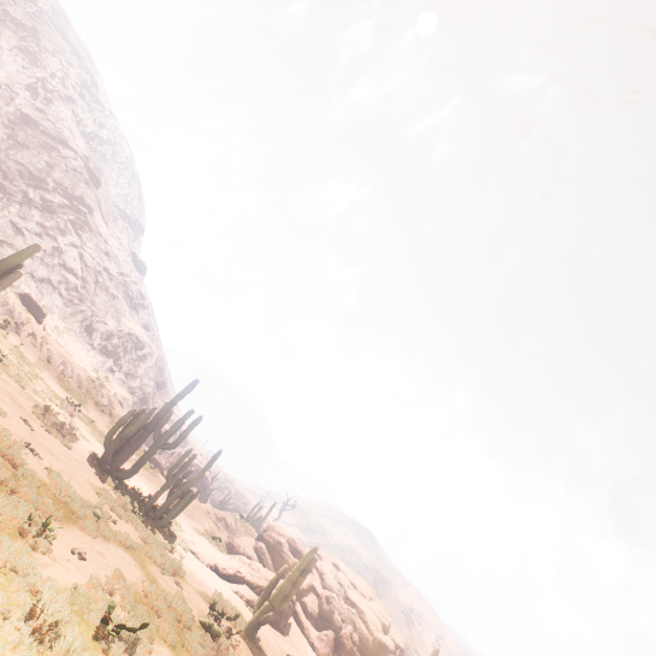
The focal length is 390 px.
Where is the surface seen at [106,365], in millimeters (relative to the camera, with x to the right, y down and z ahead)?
(-25166, 4207, 41979)

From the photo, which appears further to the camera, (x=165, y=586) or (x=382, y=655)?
(x=382, y=655)

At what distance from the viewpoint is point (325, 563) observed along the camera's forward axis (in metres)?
27.8

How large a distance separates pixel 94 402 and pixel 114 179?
60998 mm

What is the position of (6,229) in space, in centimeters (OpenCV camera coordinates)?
(-3147, -963, 3564)

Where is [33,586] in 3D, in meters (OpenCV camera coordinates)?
(-4.41, 3.85, 5.47)

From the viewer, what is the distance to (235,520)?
92.5ft

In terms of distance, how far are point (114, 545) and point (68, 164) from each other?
5879 centimetres

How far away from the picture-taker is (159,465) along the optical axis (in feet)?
94.7

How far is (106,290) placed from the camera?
47485 millimetres

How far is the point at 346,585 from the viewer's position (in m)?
25.9

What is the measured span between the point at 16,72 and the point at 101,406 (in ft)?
189

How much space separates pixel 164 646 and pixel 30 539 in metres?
3.41

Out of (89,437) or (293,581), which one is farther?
(89,437)

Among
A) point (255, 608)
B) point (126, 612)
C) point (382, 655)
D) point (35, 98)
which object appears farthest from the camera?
point (35, 98)

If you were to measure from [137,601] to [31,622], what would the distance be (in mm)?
4129

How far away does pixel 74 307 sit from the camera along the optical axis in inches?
1603

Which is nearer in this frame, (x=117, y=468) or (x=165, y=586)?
(x=165, y=586)

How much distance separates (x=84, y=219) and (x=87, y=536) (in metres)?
50.5

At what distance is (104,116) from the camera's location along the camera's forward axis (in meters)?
70.4

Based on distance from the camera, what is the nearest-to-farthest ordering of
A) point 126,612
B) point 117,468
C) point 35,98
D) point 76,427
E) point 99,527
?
point 126,612
point 99,527
point 117,468
point 76,427
point 35,98

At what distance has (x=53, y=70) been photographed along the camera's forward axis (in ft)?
196

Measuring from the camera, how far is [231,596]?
16087 mm
